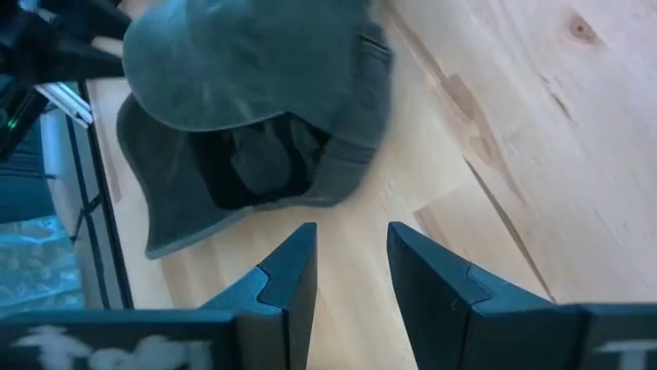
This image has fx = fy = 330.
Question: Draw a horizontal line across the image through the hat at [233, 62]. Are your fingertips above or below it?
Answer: Below

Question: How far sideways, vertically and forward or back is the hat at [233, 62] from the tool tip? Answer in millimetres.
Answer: Left 64 mm, then up 55 mm, then forward 104 mm

